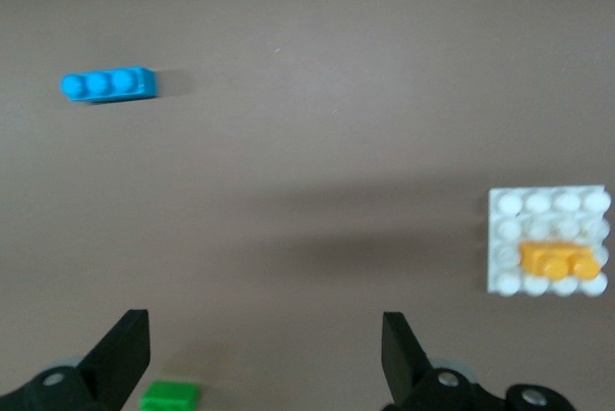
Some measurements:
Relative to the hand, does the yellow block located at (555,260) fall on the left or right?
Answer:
Right.
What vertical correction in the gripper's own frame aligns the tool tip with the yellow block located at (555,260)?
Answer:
Down by 5.9 centimeters.
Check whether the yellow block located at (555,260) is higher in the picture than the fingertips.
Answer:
Yes.
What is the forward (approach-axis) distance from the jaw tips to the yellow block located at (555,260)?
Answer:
Approx. 26.1 centimeters.
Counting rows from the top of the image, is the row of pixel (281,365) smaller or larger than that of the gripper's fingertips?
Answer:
Larger.
